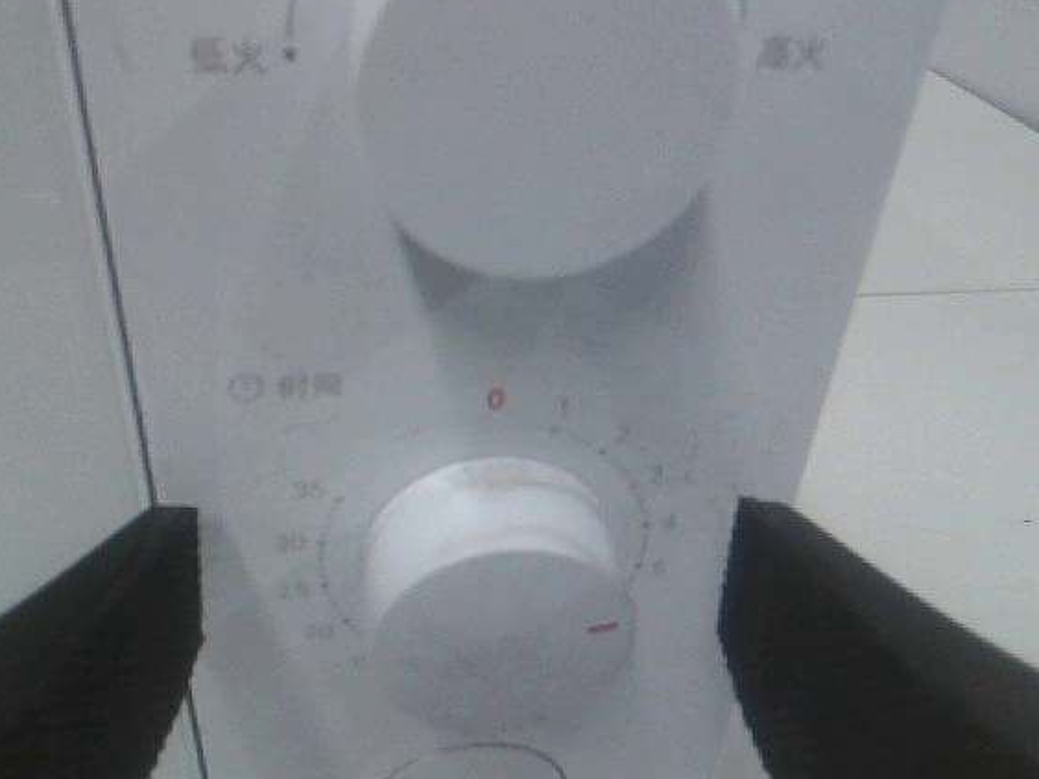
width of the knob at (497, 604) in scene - 35 mm.
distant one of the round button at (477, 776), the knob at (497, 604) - The round button.
